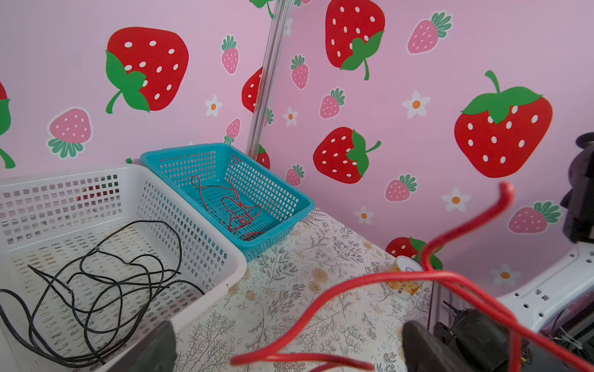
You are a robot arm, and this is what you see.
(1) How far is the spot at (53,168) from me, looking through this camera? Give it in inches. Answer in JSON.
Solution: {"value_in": 18.5}
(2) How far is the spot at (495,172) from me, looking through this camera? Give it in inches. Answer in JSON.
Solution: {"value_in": 23.6}
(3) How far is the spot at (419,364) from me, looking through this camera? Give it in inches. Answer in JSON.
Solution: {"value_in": 3.2}
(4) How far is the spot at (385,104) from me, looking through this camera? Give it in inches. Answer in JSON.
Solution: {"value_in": 27.1}
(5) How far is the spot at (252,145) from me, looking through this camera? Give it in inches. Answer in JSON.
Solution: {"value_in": 37.3}
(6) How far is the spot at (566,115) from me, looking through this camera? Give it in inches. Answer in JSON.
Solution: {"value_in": 20.5}
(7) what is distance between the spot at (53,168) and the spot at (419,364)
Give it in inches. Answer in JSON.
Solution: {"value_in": 25.8}
